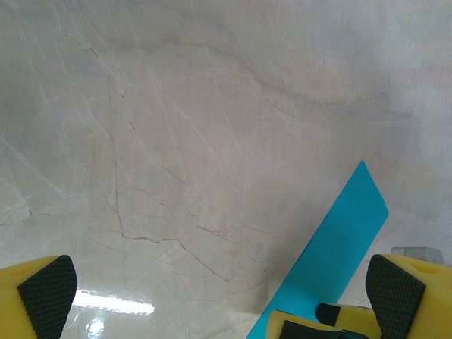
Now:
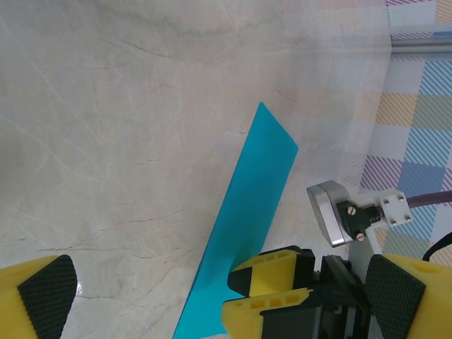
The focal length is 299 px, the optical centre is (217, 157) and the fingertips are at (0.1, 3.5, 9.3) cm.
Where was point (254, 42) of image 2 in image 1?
[362, 113]
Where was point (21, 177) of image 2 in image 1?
[203, 176]
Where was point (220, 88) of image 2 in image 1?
[329, 144]
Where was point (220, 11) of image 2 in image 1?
[337, 89]
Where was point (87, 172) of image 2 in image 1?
[234, 184]
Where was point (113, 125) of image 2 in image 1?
[255, 157]
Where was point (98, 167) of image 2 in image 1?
[241, 182]
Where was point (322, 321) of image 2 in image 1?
out of view
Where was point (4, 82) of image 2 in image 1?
[209, 121]
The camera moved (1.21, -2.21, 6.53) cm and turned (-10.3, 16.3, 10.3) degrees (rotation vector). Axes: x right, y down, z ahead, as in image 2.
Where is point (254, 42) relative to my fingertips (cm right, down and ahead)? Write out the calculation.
Match in image 1: (362, 113)
Lens distortion: small
Corrected for the turn = (362, 113) rotated by (10.3, -16.3, -10.3) degrees = (258, 45)
Shift in x = 258 - 254 = 4 px, too small to triangulate
Estimated depth: about 22.4 cm
Right of the camera = (x - centre x) * depth / focal length = (254 - 217) * 22.4 / 299 = 2.8 cm
Down from the camera = (y - centre y) * depth / focal length = (42 - 157) * 22.4 / 299 = -8.6 cm
From the fingertips = (right, down, depth) - fingertips = (2.8, -8.6, 22.4) - (0.1, 3.5, 9.3) = (2.7, -12.1, 13.1) cm
Between the fingers? no
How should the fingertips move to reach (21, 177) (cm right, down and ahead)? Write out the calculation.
Match in image 1: (203, 176)
Lens distortion: small
Corrected for the turn = (203, 176) rotated by (10.3, -16.3, -10.3) degrees = (113, 132)
Shift in x = 113 - 21 = 92 px
Pixels from centre = 113 - 217 = -104 px
Depth = (focal length * move right - pixels from centre * move ahead) / shift = (299 * 1.21 - (-104) * 6.53) / 92 = (361.79 - (-679.12)) / 92 = 1040.91 / 92 = 11.3 cm
Right of the camera = (x - centre x) * depth / focal length = (21 - 217) * 11.3 / 299 = -7.4 cm
Down from the camera = (y - centre y) * depth / focal length = (177 - 157) * 11.3 / 299 = 0.8 cm
From the fingertips = (right, down, depth) - fingertips = (-7.4, 0.8, 11.3) - (0.1, 3.5, 9.3) = (-7.5, -2.7, 2.0) cm
Between the fingers? no
